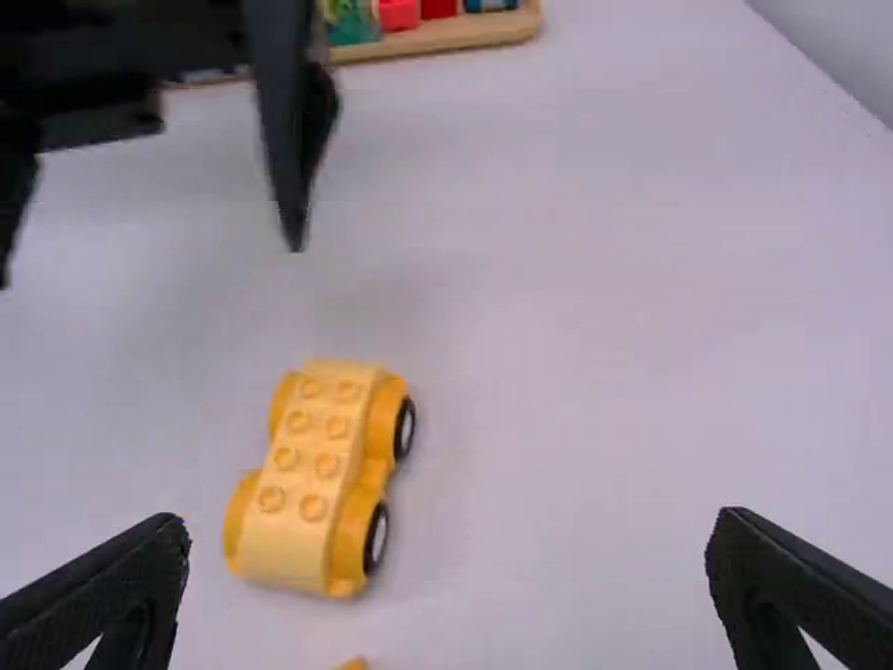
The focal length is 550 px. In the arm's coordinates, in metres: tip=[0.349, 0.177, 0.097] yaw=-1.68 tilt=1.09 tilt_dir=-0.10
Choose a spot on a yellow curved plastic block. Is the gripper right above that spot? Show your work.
Yellow curved plastic block: at (309, 515)
Where the gripper would land: (462, 649)
Offset right in the picture ≈ -0.053 m
Offset up in the picture ≈ 0.036 m
Picture right, in the arm's axes = (cos(yaw), sin(yaw)) = (cos(-1.68), sin(-1.68)) = (-0.109, -0.994)
Picture up, in the arm's axes = (-sin(yaw), cos(yaw)) = (0.994, -0.109)
Move = offset right × picture right + offset up × picture up = -0.053 × (-0.109, -0.994) + 0.036 × (0.994, -0.109) = (0.042, 0.049) m
New position = tip + move = (0.349, 0.177) + (0.042, 0.049) = (0.391, 0.226) m
Length of the move = √(0.042² + 0.049²) = 0.065 m
Lined up (within 0.02 m)? 0.065 ≥ 0.02, so no
